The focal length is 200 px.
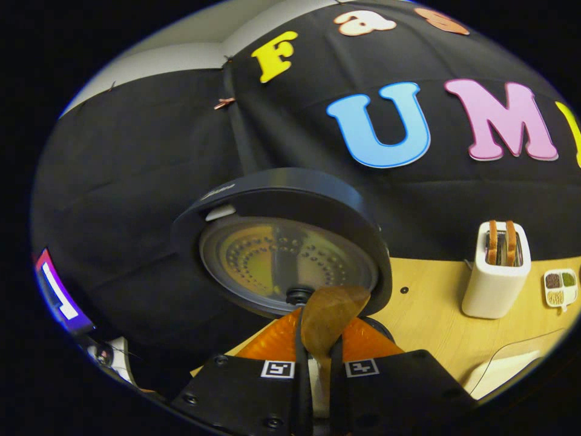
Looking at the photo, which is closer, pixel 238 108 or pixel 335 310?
pixel 335 310

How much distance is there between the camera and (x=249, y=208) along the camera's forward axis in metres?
0.137

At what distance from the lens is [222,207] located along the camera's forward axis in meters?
0.146

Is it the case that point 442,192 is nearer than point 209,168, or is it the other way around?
point 442,192

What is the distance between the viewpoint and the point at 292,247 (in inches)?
7.15

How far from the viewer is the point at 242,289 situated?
0.254 meters

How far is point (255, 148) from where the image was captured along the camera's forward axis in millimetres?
793

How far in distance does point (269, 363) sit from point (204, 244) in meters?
0.158

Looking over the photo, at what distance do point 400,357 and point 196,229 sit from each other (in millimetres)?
186

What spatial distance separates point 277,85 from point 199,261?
30.76 inches

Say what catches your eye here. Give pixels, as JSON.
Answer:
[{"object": "small divided dish", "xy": [560, 286]}, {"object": "white toaster", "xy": [497, 272]}]

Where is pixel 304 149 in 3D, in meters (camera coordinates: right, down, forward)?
(0.045, -0.290, 0.685)

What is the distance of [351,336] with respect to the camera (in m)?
0.086

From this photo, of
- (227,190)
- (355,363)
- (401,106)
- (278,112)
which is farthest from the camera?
(278,112)

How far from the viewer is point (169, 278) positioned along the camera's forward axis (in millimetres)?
739

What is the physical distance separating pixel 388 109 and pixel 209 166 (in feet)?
2.751

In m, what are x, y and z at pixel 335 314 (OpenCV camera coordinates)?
(0.023, 0.059, 0.090)

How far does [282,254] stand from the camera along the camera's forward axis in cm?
19.2
